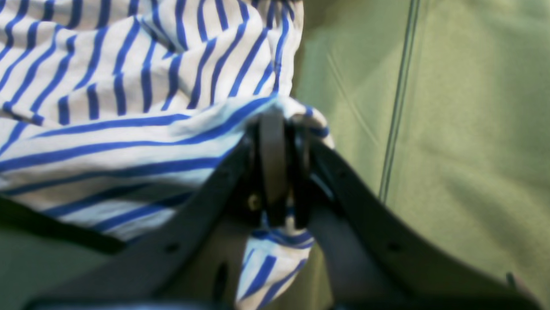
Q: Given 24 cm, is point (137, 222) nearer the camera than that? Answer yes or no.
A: Yes.
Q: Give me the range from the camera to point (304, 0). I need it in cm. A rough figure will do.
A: 25
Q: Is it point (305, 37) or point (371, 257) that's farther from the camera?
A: point (305, 37)
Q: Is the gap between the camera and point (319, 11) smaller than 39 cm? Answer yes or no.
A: Yes.
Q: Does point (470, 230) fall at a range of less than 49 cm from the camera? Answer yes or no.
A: Yes.
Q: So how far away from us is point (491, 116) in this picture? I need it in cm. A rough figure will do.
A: 23
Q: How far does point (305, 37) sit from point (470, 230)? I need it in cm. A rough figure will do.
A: 21
